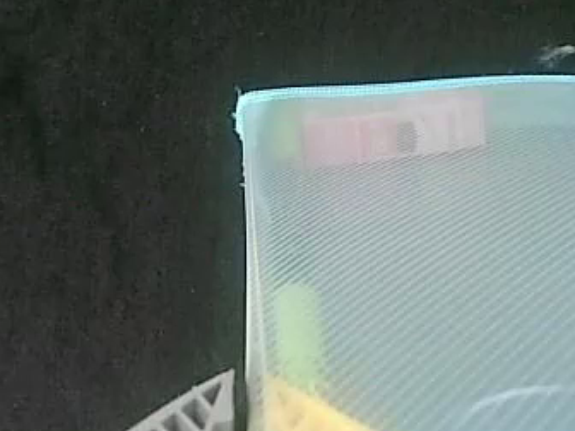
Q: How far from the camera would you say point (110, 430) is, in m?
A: I'd say 0.286 meters.
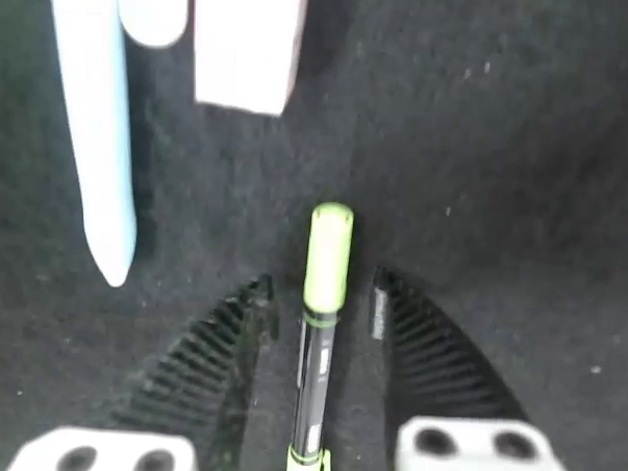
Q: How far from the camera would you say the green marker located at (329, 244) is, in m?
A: I'd say 0.114 meters.
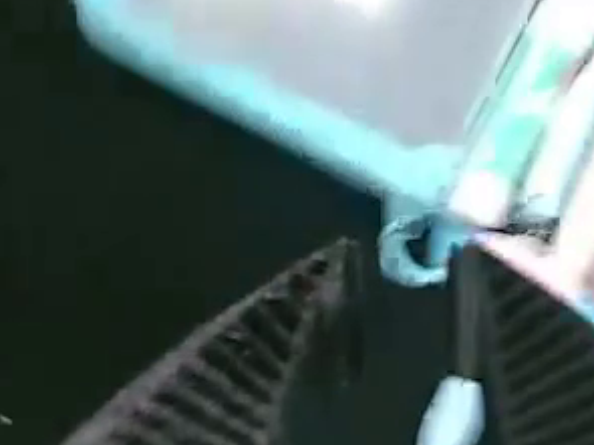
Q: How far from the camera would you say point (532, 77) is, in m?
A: I'd say 0.246 meters.
